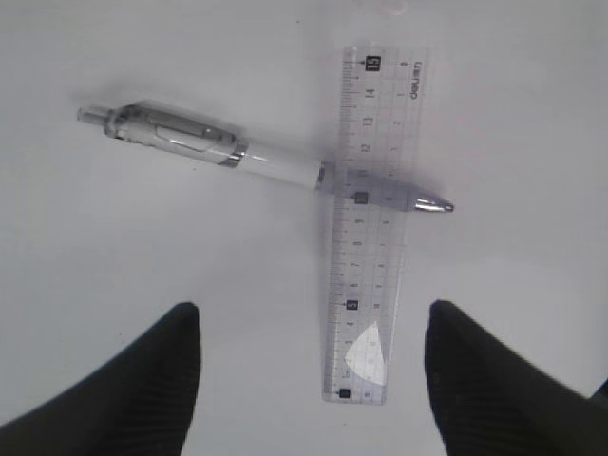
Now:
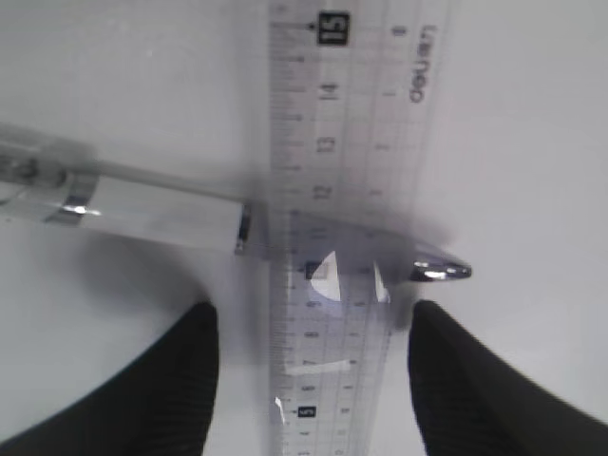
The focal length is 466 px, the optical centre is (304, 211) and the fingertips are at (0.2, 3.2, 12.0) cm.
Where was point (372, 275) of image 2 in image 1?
[393, 204]
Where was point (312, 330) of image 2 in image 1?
[357, 240]
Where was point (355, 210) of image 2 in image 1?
[382, 159]
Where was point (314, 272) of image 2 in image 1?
[360, 199]
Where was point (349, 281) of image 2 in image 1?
[379, 208]
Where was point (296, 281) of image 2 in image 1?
[349, 205]
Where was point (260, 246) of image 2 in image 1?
[330, 183]
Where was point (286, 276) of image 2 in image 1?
[343, 201]
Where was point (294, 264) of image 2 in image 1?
[348, 193]
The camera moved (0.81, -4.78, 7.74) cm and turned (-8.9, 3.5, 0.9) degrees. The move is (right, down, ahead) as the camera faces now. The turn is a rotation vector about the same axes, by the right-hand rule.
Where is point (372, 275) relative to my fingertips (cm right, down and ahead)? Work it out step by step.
Match in image 1: (393, 204)
Lens distortion: small
Corrected for the turn = (393, 204) rotated by (8.9, -3.5, -0.9) degrees = (364, 130)
Parallax in y = 130 - 275 = -145 px
Pixels from centre = 130 - 211 = -81 px
Depth = (focal length * move down - pixels from centre * move ahead) / parallax = (466 * (-4.78) - (-81) * 7.74) / (-145) = (-2227.48 - (-626.94)) / (-145) = -1600.54 / (-145) = 11.0 cm
Right of the camera = (x - centre x) * depth / focal length = (372 - 304) * 11.0 / 466 = 1.6 cm
Down from the camera = (y - centre y) * depth / focal length = (275 - 211) * 11.0 / 466 = 1.5 cm
Offset = (right, down, depth) - fingertips = (1.6, 1.5, 11.0) - (0.2, 3.2, 12.0) = (1.4, -1.7, -1.0) cm
Between the fingers? no
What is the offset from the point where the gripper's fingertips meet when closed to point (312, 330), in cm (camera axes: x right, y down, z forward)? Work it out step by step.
Match in image 1: (357, 240)
Lens distortion: small
Corrected for the turn = (357, 240) rotated by (8.9, -3.5, -0.9) degrees = (328, 167)
Parallax in y = 167 - 330 = -163 px
Pixels from centre = 167 - 211 = -44 px
Depth = (focal length * move down - pixels from centre * move ahead) / parallax = (466 * (-4.78) - (-44) * 7.74) / (-163) = (-2227.48 - (-340.56)) / (-163) = -1886.92 / (-163) = 11.6 cm
Right of the camera = (x - centre x) * depth / focal length = (312 - 304) * 11.6 / 466 = 0.2 cm
Down from the camera = (y - centre y) * depth / focal length = (330 - 211) * 11.6 / 466 = 3.0 cm
Offset = (right, down, depth) - fingertips = (0.2, 3.0, 11.6) - (0.2, 3.2, 12.0) = (0.0, -0.2, -0.4) cm
Between the fingers? yes
